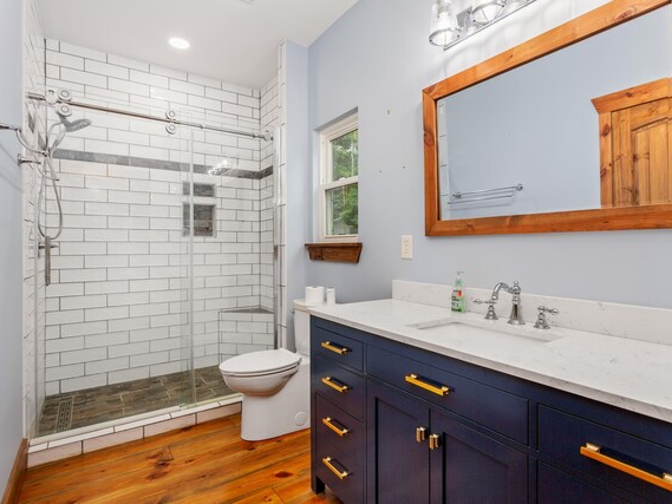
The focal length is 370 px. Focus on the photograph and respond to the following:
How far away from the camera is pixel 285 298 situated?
2.81 meters

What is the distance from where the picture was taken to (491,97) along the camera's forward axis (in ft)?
5.16

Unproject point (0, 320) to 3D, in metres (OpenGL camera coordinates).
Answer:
(-1.37, -0.28, -1.53)

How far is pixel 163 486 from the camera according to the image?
5.87 feet

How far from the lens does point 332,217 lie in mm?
2775

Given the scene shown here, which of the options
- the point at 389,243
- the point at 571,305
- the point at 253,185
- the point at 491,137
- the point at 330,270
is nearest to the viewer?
the point at 571,305

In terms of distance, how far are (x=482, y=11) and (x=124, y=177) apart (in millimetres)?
2698

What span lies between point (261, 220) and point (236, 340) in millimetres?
1026

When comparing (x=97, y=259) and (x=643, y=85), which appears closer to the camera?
(x=643, y=85)

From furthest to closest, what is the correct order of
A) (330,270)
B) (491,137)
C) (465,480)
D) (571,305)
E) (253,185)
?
1. (253,185)
2. (330,270)
3. (491,137)
4. (571,305)
5. (465,480)

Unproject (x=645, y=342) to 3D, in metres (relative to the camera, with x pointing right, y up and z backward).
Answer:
(0.92, -0.27, -1.08)

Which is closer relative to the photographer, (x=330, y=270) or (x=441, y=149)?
(x=441, y=149)

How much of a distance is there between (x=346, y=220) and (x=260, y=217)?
3.20 ft

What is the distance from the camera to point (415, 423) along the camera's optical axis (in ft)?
3.86

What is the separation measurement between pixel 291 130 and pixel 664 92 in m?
2.26

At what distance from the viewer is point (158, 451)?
83.4 inches

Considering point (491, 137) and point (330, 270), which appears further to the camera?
point (330, 270)

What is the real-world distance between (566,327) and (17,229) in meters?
2.47

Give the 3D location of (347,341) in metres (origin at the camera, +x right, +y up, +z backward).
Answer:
(0.05, -0.36, -1.48)

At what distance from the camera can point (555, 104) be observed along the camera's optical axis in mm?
1356

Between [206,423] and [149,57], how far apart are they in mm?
2871

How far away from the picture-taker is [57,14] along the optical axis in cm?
250

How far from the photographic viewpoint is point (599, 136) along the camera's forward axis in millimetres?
1227
